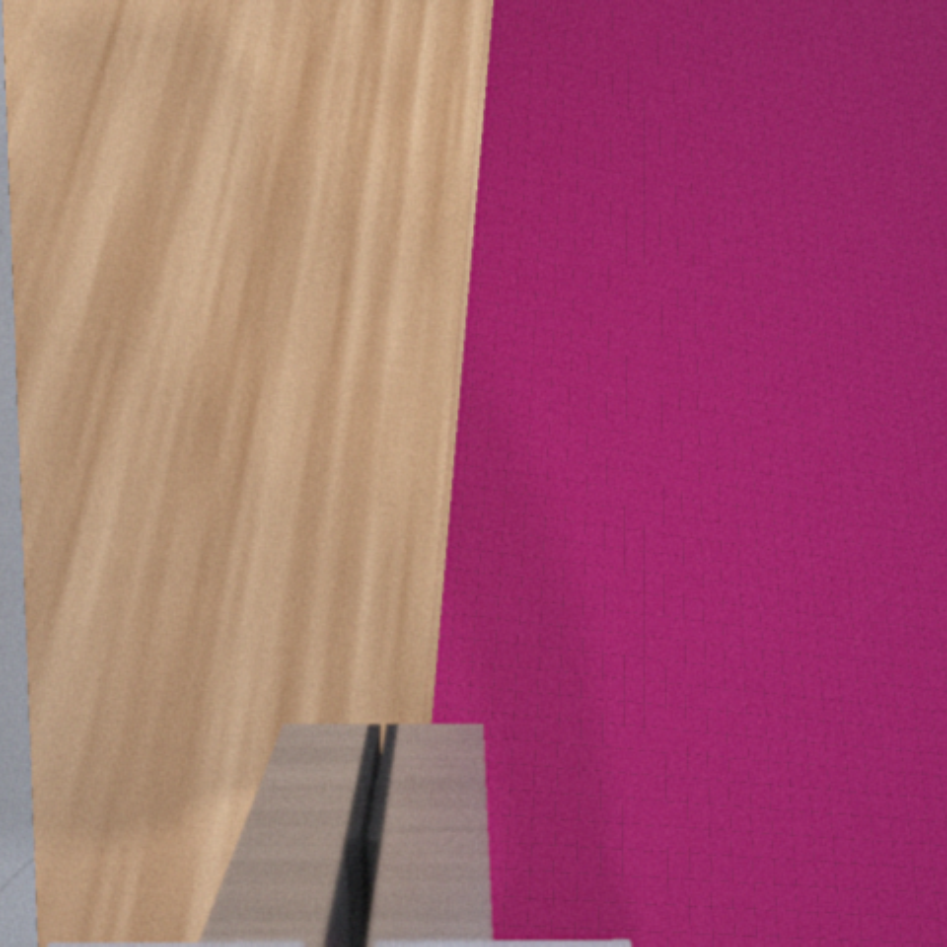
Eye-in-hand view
### Can you tell me how I should move the hand, sideways, vertically and forward or back, to get to the surface at x=231, y=636?
Left: 30 mm, then up: 2 mm, then forward: 38 mm

### how far forward along the approach axis is the surface at x=26, y=367 relative to the finger tips
57 mm

### The surface at x=26, y=367 - right of the hand or not? Answer yes or no.
No

